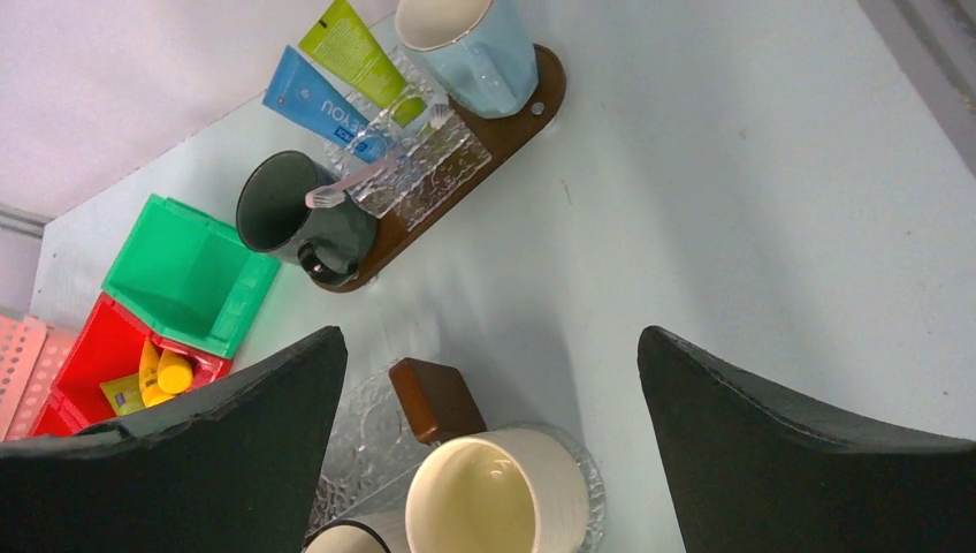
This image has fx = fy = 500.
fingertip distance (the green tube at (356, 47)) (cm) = 29.2
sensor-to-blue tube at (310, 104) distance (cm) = 35.9
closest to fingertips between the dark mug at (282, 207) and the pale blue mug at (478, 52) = pale blue mug
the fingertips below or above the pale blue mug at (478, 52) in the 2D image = below
